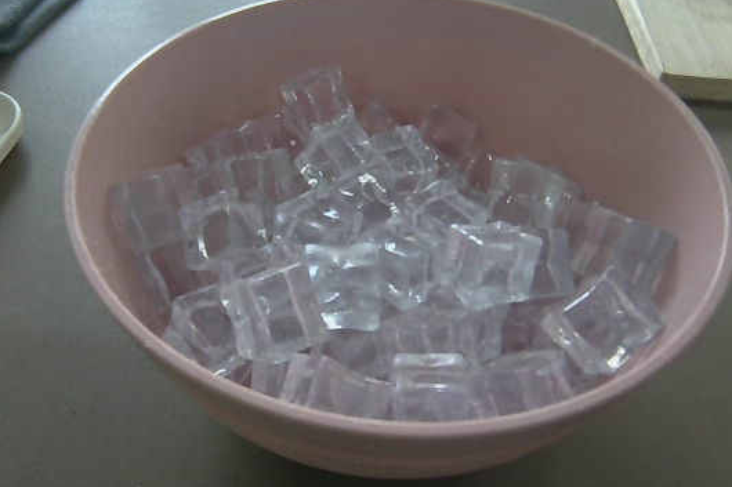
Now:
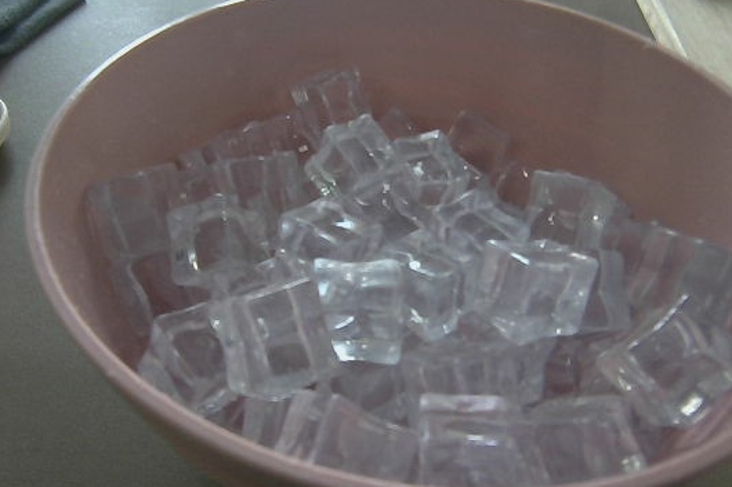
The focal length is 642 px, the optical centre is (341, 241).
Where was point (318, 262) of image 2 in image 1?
[308, 248]
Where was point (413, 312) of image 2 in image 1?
[390, 286]
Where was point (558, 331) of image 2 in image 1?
[512, 299]
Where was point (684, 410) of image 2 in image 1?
[610, 360]
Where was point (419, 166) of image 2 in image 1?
[394, 158]
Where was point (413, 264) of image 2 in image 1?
[389, 246]
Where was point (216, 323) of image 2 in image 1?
[225, 302]
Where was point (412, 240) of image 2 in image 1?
[388, 225]
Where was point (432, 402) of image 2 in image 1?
[404, 360]
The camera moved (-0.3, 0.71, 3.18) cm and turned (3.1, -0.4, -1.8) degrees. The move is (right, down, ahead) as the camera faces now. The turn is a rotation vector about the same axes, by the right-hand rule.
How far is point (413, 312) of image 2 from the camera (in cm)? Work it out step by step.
Same point in image 1: (390, 286)
Lens distortion: small
With the camera's turn undone = (390, 286) rotated by (-3.1, 0.4, 1.8) degrees = (393, 323)
Disparity in x = 393 − 413 = -20 px
Pixels from centre = 393 − 341 = 52 px
Depth = (focal length × move right − pixels from centre × move ahead) / disparity = (642 × (-0.3) − 52 × 3.18) / (-20) = (-192.6 − 165.36) / (-20) = -357.96 / (-20) = 17.9 cm
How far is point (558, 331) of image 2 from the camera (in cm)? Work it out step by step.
Same point in image 1: (512, 299)
Lens distortion: small
With the camera's turn undone = (512, 299) rotated by (-3.1, 0.4, 1.8) degrees = (515, 340)
Disparity in x = 515 − 558 = -43 px
Pixels from centre = 515 − 341 = 174 px
Depth = (focal length × move right − pixels from centre × move ahead) / disparity = (642 × (-0.3) − 174 × 3.18) / (-43) = (-192.6 − 553.32) / (-43) = -745.92 / (-43) = 17.3 cm
